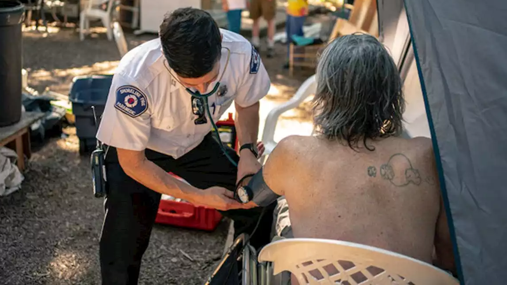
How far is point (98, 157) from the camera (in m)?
2.547
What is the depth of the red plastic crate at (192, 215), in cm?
362.7
